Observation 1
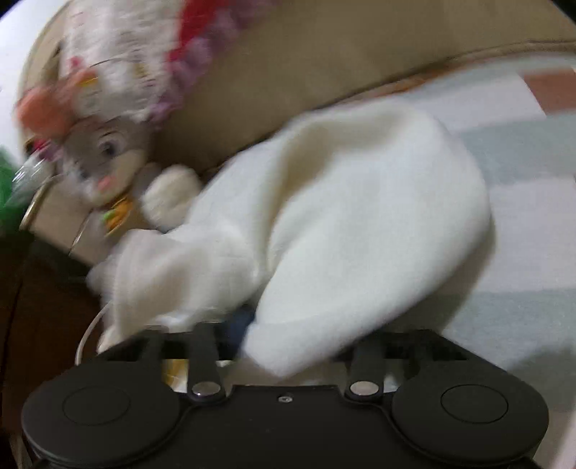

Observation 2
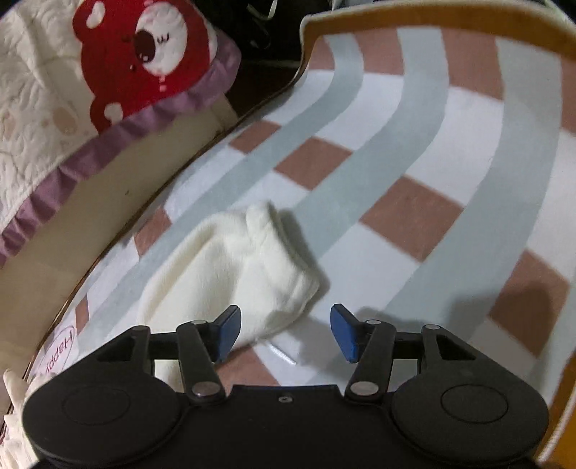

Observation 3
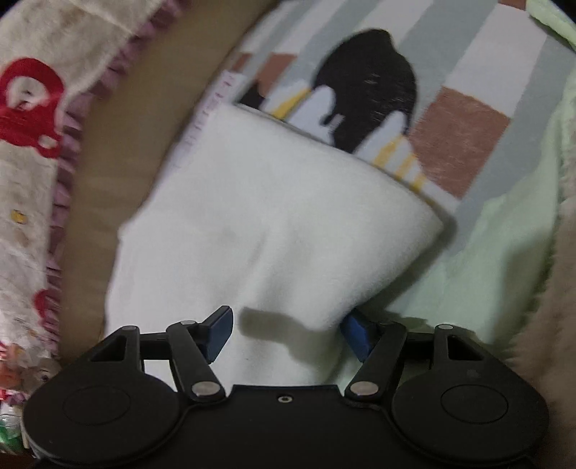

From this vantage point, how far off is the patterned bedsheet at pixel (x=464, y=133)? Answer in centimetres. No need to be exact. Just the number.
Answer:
13
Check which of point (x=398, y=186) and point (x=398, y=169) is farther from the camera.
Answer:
point (x=398, y=169)
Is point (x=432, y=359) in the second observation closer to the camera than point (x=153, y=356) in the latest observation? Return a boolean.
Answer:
True
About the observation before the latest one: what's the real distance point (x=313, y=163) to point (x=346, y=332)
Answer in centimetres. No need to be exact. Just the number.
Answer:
21
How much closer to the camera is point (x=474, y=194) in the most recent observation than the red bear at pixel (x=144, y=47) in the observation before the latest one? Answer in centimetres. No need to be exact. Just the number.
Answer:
12
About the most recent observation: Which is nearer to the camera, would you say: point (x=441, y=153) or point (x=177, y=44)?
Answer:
point (x=441, y=153)
